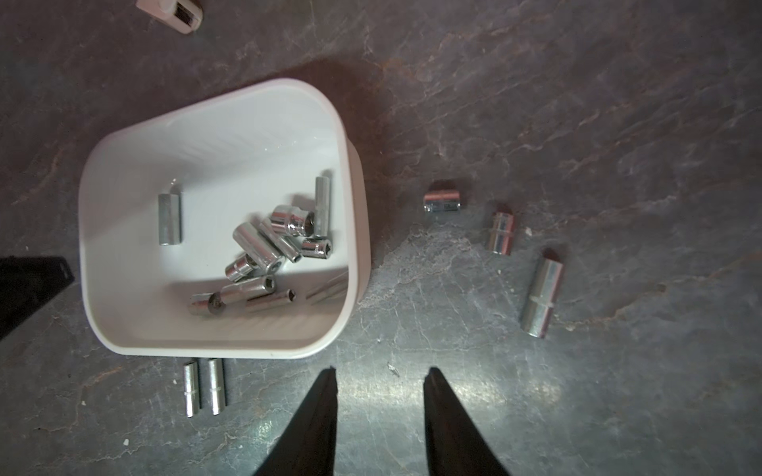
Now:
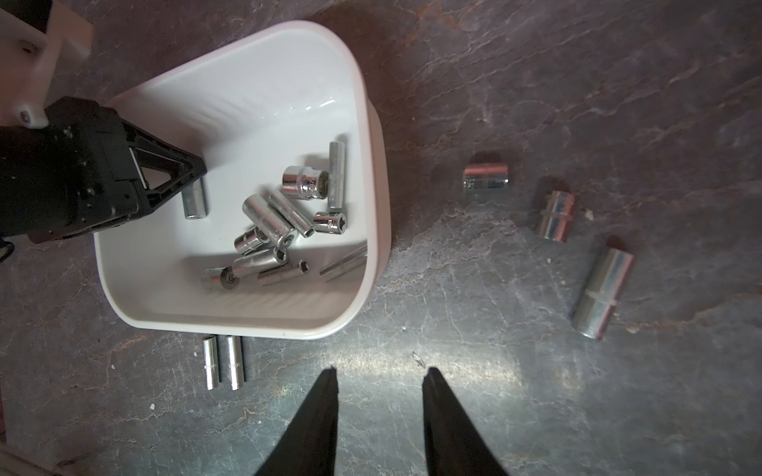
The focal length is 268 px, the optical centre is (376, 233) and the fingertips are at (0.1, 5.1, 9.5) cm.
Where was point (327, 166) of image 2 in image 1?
[313, 198]
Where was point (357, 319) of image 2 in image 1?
[339, 335]
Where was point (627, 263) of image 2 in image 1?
[558, 271]
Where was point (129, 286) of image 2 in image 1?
[115, 313]
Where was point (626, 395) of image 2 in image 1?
[569, 386]
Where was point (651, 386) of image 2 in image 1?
[588, 376]
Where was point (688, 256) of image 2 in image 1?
[606, 263]
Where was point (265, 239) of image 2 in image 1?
[255, 265]
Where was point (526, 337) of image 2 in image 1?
[485, 341]
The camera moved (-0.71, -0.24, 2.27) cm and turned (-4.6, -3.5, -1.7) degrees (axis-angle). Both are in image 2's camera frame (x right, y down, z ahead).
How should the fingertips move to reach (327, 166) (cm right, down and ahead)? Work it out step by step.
In image 1: (313, 198)
Lens distortion: small
Without the rotation = (313, 198) rotated by (4.6, 3.5, 1.7) degrees = (331, 175)
Shift in y = 175 - 166 = 9 px, too small to triangulate
Depth: about 21.1 cm
Right of the camera: about -3.9 cm
Down from the camera: about -4.9 cm
Offset = (right, down, depth) - fingertips = (-3.9, -4.9, 21.1) - (0.1, 5.1, 9.5) = (-4.0, -10.0, 11.6) cm
Between the fingers? no
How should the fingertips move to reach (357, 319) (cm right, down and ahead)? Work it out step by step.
In image 1: (339, 335)
Lens distortion: small, but non-square pixels can throw off triangulation
Depth: about 21.2 cm
Right of the camera: about -1.5 cm
Down from the camera: about 6.4 cm
Offset = (right, down, depth) - fingertips = (-1.5, 6.4, 21.2) - (0.1, 5.1, 9.5) = (-1.6, 1.3, 11.7) cm
Between the fingers? no
